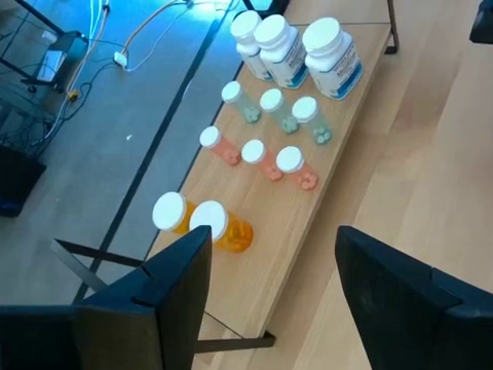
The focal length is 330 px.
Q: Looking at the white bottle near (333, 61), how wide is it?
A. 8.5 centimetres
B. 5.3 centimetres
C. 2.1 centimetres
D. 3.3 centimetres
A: B
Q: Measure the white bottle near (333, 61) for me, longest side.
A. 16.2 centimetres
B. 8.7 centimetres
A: B
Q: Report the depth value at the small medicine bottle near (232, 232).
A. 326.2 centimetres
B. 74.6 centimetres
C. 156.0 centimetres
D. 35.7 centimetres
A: D
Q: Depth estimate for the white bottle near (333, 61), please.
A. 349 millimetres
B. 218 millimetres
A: A
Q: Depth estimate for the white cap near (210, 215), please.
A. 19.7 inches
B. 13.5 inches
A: B
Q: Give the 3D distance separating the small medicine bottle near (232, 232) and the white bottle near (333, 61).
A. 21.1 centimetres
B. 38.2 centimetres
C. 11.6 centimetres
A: A
